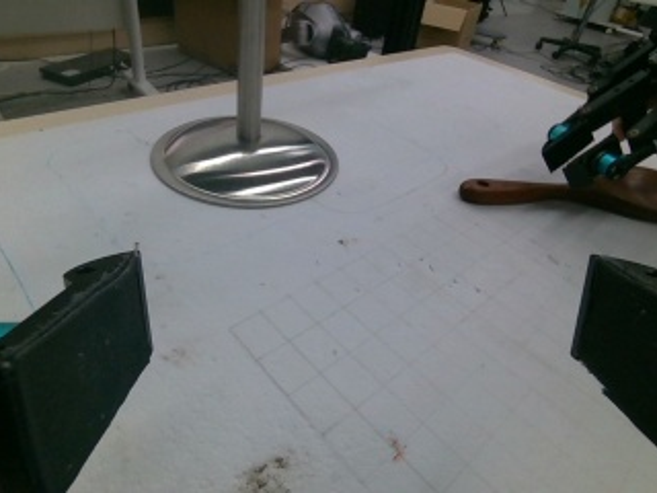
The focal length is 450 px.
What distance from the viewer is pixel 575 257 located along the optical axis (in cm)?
31.7

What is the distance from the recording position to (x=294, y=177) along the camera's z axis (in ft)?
1.127

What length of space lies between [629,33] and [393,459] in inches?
177.09

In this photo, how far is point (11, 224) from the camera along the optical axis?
0.265 meters

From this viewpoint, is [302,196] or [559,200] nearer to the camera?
[302,196]

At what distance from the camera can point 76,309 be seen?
6.7cm

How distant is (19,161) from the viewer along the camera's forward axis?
1.049 feet

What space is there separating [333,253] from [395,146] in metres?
0.174

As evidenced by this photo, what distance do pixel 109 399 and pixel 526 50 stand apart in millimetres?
4014

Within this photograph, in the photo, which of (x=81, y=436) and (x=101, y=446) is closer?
(x=81, y=436)

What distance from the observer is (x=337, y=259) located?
28.1 cm

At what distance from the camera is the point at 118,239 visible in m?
0.268

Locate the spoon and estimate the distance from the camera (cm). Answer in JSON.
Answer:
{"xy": [602, 196], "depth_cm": 36.8}

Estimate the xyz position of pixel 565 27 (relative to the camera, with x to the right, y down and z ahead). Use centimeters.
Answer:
(212.0, -195.9, 401.6)

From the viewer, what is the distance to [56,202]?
28.8 cm

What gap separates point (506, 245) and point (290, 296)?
0.163 meters

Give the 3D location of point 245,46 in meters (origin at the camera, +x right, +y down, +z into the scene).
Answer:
(-0.058, -0.140, 0.308)

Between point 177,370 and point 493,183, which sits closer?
point 177,370
